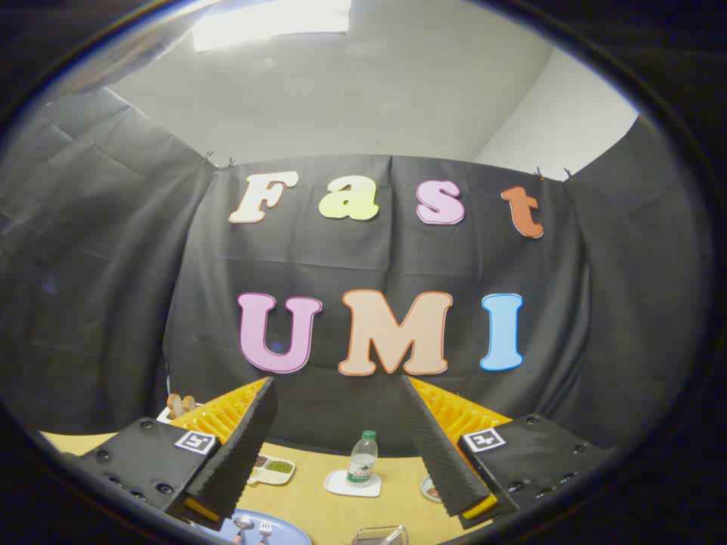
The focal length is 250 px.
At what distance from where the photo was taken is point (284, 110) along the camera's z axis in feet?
5.62

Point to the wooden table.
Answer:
[323,512]

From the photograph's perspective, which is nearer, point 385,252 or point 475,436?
point 475,436

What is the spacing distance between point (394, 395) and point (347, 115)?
7.956ft

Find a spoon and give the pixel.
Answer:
(242, 523)

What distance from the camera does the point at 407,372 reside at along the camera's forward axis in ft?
2.25

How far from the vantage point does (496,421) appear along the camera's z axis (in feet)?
0.26

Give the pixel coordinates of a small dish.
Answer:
(432, 490)

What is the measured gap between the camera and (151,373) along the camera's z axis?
2.101ft

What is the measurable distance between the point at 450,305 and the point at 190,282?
982 mm

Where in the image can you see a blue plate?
(289,530)

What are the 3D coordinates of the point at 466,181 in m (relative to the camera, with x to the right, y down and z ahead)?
(0.435, -0.436, 0.906)

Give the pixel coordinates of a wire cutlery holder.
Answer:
[380, 534]

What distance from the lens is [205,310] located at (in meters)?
0.78

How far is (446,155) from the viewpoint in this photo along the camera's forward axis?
2387 mm

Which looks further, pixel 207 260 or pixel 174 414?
pixel 207 260

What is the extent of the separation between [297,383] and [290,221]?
0.67 meters

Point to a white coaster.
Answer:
(343, 487)

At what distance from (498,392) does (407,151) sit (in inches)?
101.36

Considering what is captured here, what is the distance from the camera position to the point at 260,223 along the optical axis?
907mm

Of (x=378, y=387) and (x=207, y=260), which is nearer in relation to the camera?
(x=378, y=387)

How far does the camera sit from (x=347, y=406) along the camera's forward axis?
67.6 centimetres

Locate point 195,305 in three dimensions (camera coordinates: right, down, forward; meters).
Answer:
(-0.651, 0.142, 0.796)
